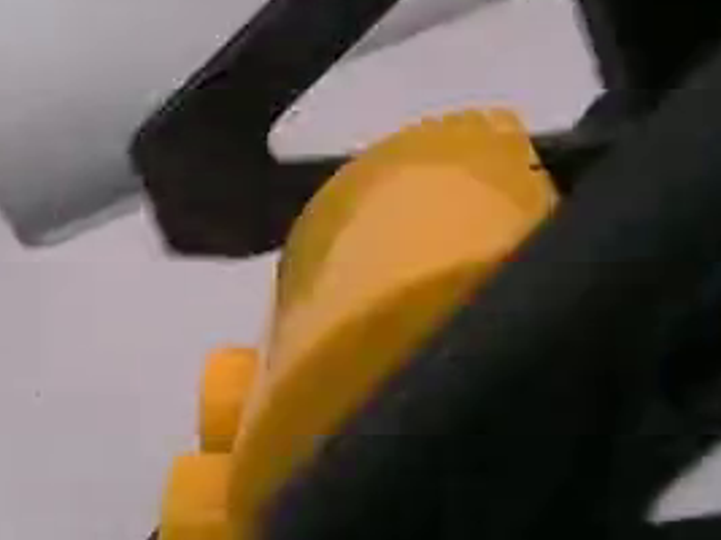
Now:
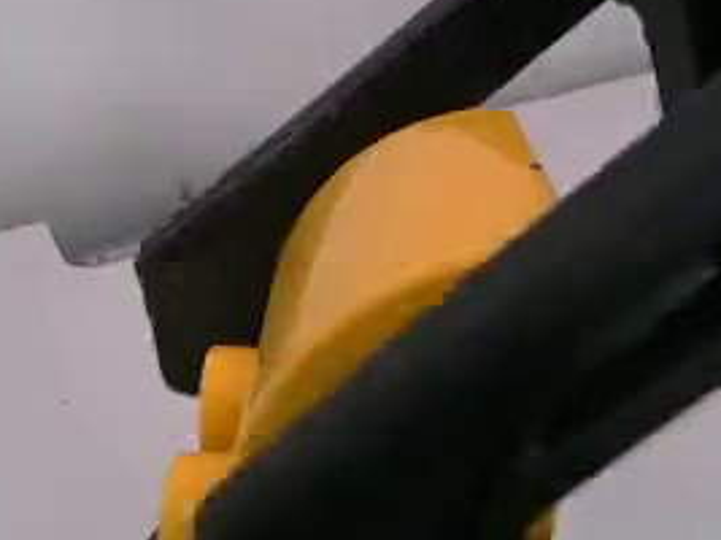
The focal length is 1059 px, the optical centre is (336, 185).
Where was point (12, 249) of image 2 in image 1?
out of view
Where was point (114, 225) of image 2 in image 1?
[68, 198]
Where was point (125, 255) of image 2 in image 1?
[80, 227]
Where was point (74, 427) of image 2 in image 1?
[52, 415]
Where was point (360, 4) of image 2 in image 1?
out of view
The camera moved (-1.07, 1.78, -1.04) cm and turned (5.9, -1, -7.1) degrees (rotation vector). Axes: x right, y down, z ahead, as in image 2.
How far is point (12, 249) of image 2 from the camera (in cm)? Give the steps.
Same point in image 1: out of view, so can't triangulate
Depth by eye ≈ 39.9 cm
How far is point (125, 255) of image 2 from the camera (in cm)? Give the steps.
Same point in image 1: (80, 227)
Lens distortion: small
Corrected for the turn = (80, 227) rotated by (-5.9, 1, 7.1) degrees = (88, 305)
Disparity in y = 305 − 255 = 50 px
Pixels from centre = 305 − 185 = 120 px
Depth = (focal length × move down − pixels from centre × move ahead) / disparity = (1059 × 1.78 − 120 × (-1.04)) / 50 = (1885.02 − (-124.8)) / 50 = 2009.82 / 50 = 40.2 cm
